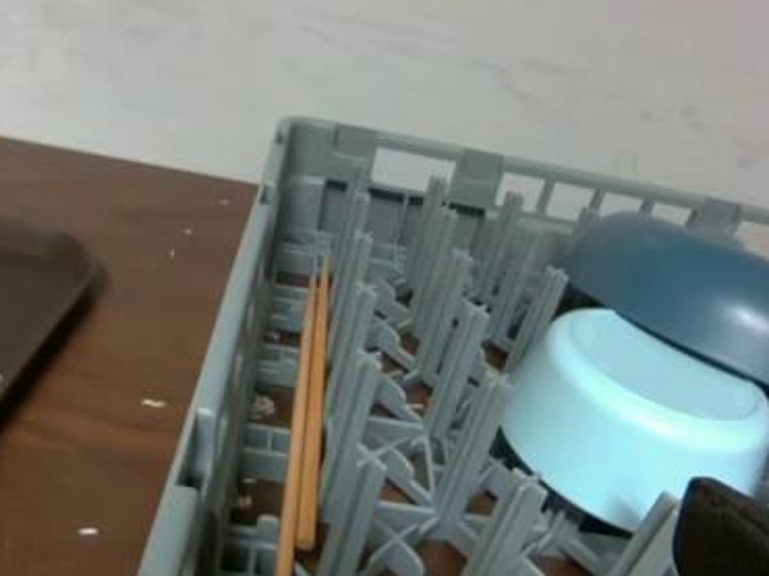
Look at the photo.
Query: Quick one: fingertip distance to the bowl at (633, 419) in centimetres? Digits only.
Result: 20
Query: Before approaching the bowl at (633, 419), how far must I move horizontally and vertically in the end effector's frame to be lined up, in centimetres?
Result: 11 right; 8 down
